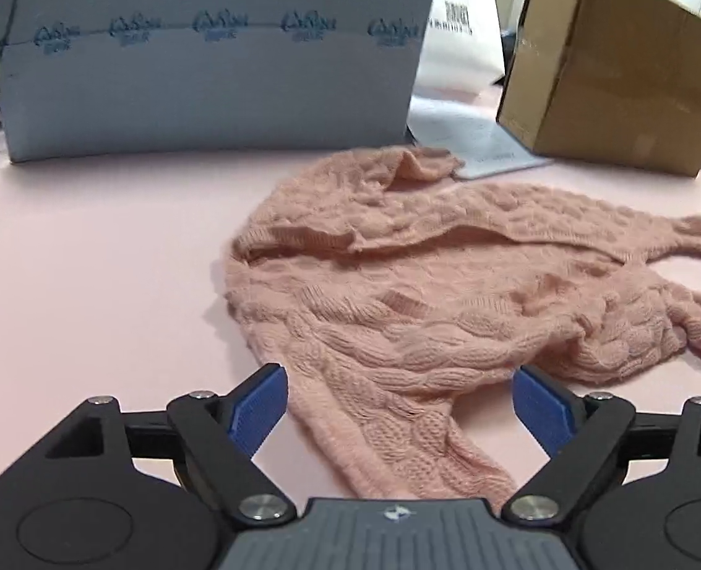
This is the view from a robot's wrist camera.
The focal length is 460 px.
distance from camera to the spot at (x=489, y=403) ... 27.0 cm
closest between the spot at (x=463, y=169) and the spot at (x=294, y=346) ... The spot at (x=294, y=346)
the spot at (x=333, y=372) depth ... 26.4 cm
deeper object, the spot at (x=605, y=208) vs the spot at (x=369, y=487) ... The spot at (x=605, y=208)
point-to-point distance the spot at (x=294, y=346)–the spot at (x=489, y=403) ... 12.4 cm
